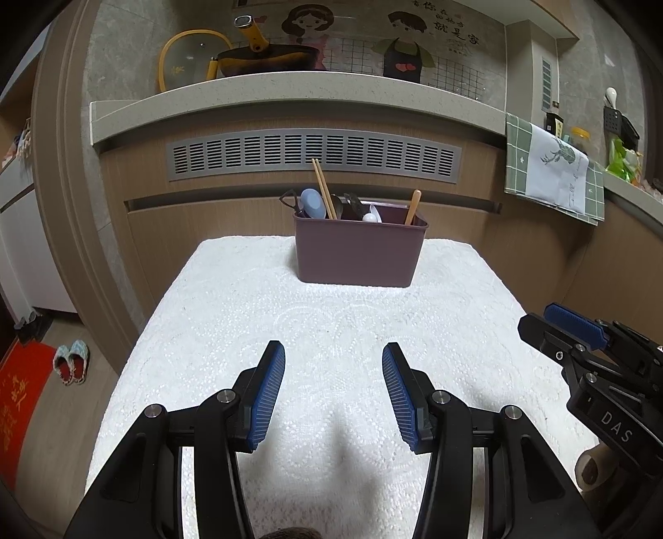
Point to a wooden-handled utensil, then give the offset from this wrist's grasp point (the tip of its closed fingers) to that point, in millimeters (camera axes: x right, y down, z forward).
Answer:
(413, 206), offset (129, -151, 248)

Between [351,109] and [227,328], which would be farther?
[351,109]

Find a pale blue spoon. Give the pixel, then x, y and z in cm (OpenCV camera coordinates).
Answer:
[312,203], at (-3.0, -11.5, 37.1)

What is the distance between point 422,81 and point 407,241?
2.942 feet

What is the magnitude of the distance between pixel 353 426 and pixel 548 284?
857mm

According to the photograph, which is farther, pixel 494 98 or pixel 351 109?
pixel 494 98

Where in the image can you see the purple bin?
(359, 254)

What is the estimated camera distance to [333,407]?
220mm

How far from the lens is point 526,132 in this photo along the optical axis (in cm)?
36.3

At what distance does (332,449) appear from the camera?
18.4cm

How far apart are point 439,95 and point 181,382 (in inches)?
22.80

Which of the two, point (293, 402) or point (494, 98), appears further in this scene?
point (494, 98)

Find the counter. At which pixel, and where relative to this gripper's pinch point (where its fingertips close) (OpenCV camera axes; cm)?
(232, 315), offset (-13.1, 1.2, 18.4)

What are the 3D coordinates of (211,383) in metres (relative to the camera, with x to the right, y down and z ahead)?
(-0.125, 0.107, 0.227)

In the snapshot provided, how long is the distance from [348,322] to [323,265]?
94 mm

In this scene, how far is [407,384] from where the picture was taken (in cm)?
8.5

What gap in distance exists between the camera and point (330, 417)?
21.1cm

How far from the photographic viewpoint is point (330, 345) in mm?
286

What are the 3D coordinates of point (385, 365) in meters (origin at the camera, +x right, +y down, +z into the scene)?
(0.025, 0.041, 0.115)

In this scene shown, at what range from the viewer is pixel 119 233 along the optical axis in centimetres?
45.0

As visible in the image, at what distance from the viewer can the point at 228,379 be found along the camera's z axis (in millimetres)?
235
